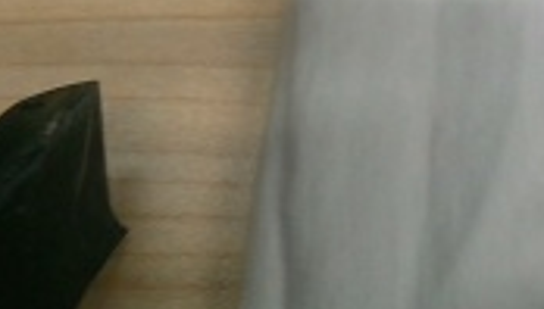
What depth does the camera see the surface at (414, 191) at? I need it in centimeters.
10.0 centimeters
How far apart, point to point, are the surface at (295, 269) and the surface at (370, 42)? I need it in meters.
0.039 meters
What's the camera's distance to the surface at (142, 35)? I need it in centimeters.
11.9 centimeters
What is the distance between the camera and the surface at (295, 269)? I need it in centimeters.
9.9 centimeters
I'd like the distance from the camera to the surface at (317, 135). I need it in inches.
4.1 inches
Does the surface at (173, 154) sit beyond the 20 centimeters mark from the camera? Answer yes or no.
No
